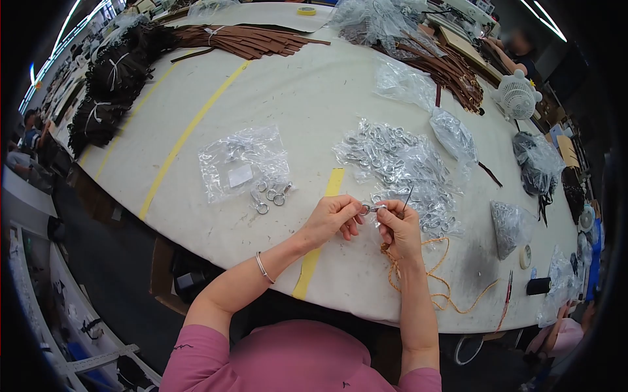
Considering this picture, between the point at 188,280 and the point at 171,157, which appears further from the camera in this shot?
the point at 188,280

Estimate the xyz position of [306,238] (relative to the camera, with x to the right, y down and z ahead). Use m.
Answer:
(-0.007, 0.058, 0.290)

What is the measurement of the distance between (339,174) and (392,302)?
10.85 inches

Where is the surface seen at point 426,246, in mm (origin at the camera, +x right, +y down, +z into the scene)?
(238, 97, 359)

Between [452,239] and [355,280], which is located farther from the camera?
[452,239]

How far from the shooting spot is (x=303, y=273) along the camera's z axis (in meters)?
0.335

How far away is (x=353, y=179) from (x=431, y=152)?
0.730ft

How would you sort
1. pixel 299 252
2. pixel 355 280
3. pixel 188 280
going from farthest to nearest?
1. pixel 188 280
2. pixel 355 280
3. pixel 299 252

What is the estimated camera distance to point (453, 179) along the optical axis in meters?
0.408

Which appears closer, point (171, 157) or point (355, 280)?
point (355, 280)

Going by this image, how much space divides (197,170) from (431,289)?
1.808ft

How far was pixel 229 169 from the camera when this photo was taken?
1.273 ft

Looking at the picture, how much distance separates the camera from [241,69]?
1.589 ft

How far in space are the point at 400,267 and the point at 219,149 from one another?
411 mm

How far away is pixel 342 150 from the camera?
40.4 centimetres

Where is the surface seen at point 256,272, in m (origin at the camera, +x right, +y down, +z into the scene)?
(-0.084, 0.111, 0.284)

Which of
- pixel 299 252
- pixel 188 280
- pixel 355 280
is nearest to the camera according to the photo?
pixel 299 252

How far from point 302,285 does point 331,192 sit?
18.2cm

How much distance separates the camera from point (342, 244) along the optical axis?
1.162 ft

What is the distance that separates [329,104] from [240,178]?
27.3 cm

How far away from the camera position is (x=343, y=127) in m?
0.429

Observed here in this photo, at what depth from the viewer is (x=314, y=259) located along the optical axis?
345mm

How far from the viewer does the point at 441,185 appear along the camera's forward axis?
39.6cm
